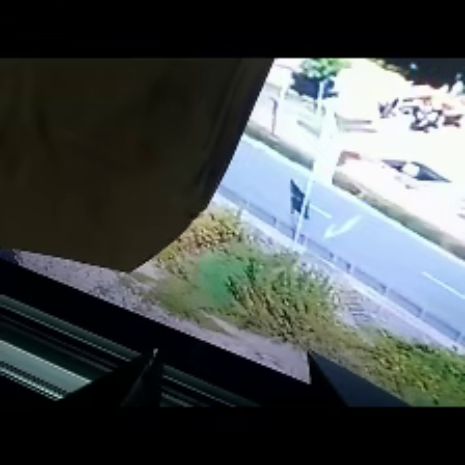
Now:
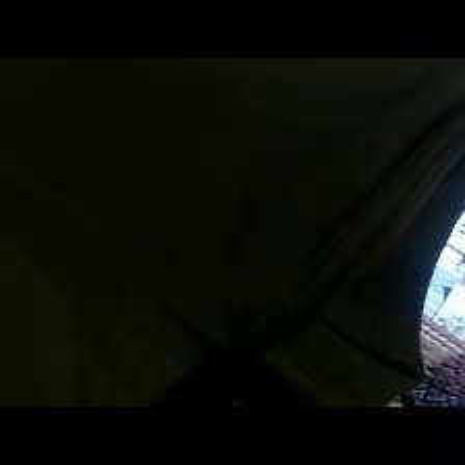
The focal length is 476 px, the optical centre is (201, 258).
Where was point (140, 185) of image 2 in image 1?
out of view
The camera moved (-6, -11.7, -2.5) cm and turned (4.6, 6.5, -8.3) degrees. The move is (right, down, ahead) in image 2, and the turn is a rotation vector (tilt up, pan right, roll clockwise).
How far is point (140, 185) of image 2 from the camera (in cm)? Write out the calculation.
In image 1: out of view, so can't triangulate
Estimated depth ~ 22.6 cm
